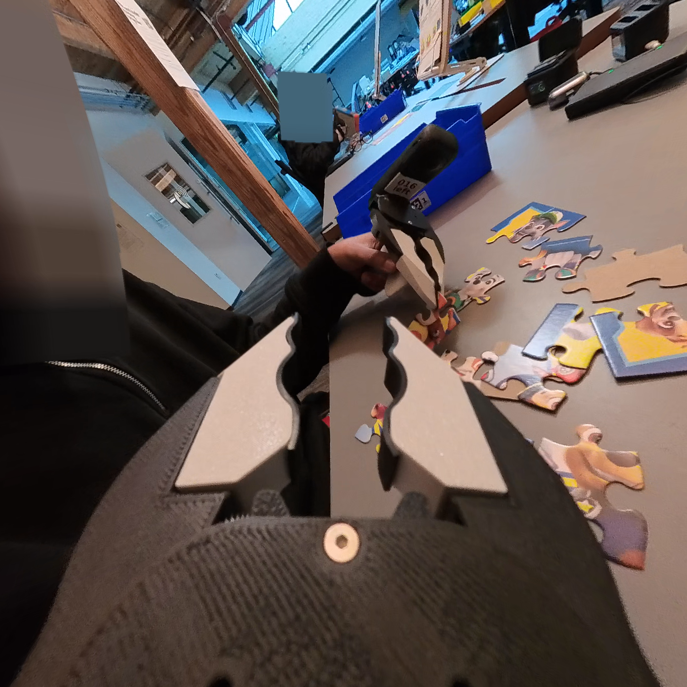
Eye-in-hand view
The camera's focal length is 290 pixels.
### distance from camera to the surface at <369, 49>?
476.8 cm

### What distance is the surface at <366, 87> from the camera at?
449.4 cm

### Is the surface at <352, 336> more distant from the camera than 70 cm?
no

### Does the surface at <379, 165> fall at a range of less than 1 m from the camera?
yes

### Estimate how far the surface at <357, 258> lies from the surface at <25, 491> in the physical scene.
34.8 cm

